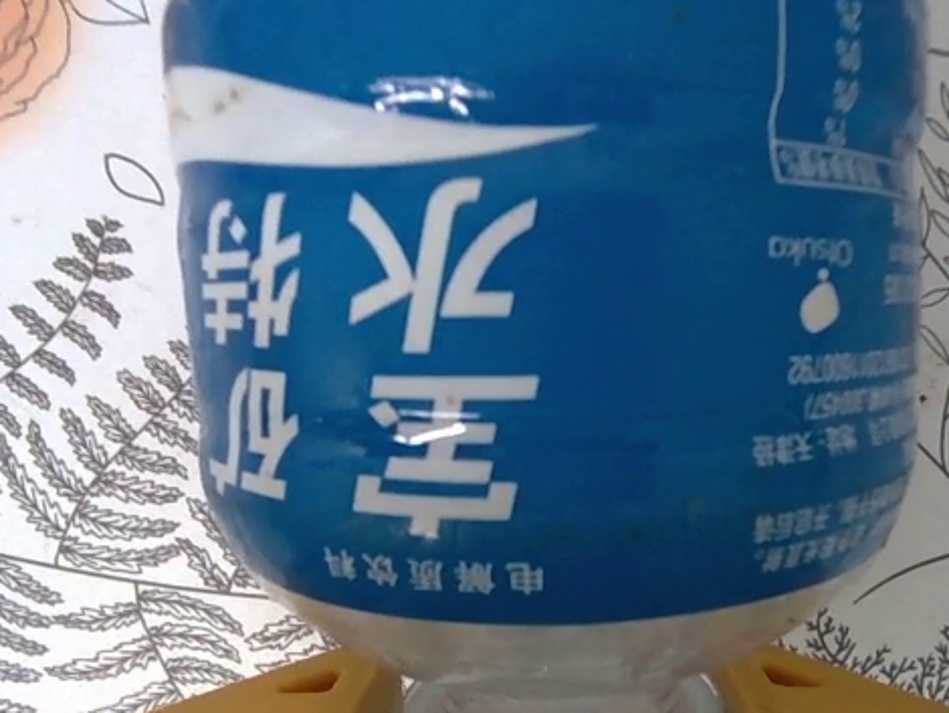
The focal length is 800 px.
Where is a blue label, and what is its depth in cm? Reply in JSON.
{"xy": [550, 241], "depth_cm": 4.6}
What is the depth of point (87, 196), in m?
0.106
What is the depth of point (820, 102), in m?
0.051
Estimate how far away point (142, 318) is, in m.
0.108
